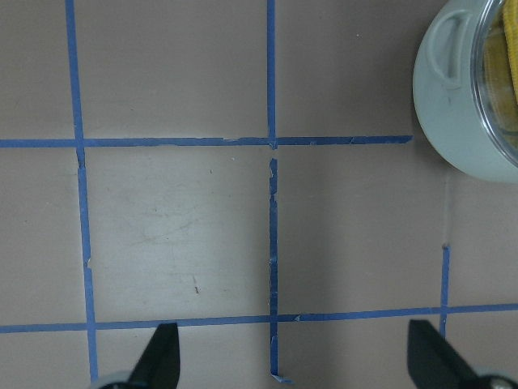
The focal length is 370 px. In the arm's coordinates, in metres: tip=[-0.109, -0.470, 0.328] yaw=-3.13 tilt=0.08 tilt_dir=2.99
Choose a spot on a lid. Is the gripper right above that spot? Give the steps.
Lid: at (495, 44)
Going straight down, the gripper lands at: (251, 210)
Error right in the picture ≈ 0.282 m
Error up in the picture ≈ 0.195 m
Picture right, in the arm's axes = (cos(yaw), sin(yaw)) = (cos(-3.13), sin(-3.13)) = (-1.000, -0.012)
Picture up, in the arm's axes = (-sin(yaw), cos(yaw)) = (0.012, -1.000)
Move = error right × picture right + error up × picture up = 0.282 × (-1.000, -0.012) + 0.195 × (0.012, -1.000) = (-0.280, -0.198) m
New position = tip + move = (-0.109, -0.470) + (-0.280, -0.198) = (-0.389, -0.668) m
Distance to move = √((-0.280)² + (-0.198)²) = 0.343 m
Lined up (within 0.02 m)? 0.343 ≥ 0.02, so no
